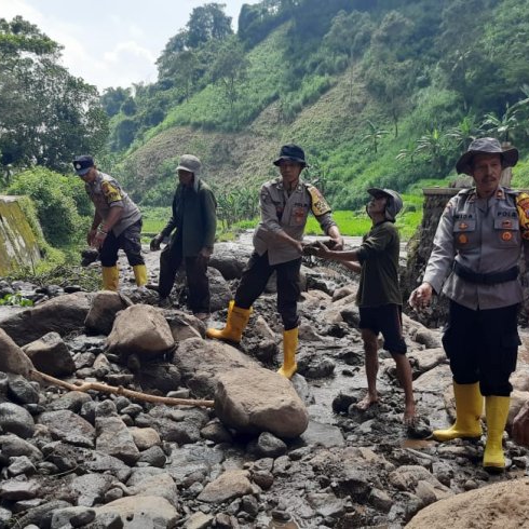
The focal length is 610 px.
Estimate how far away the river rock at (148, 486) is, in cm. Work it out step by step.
Edges: (126, 484), (178, 495)
Real size ≈ 32.2 cm
Size in the image = √((178 − 126)² + (495 − 484)²) = 53 px
Distance from the camera = focal length × real size ÷ size in the image = 610 × 32.2 ÷ 53 = 370.6 cm
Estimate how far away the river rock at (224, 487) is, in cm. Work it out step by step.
Edges: (197, 497), (251, 480)
Real size ≈ 34.3 cm
Size in the image = √((251 − 197)² + (497 − 480)²) = 57 px
Distance from the camera = focal length × real size ÷ size in the image = 610 × 34.3 ÷ 57 = 367.1 cm
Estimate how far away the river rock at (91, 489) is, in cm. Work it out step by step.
Edges: (69, 485), (111, 485)
Real size ≈ 24.7 cm
Size in the image = 111 − 69 = 42 px
Distance from the camera = focal length × real size ÷ size in the image = 610 × 24.7 ÷ 42 = 358.7 cm
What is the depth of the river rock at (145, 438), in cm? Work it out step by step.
Edges: (133, 439), (160, 439)
Real size ≈ 20.1 cm
Size in the image = 160 − 133 = 27 px
Distance from the camera = focal length × real size ÷ size in the image = 610 × 20.1 ÷ 27 = 454.1 cm
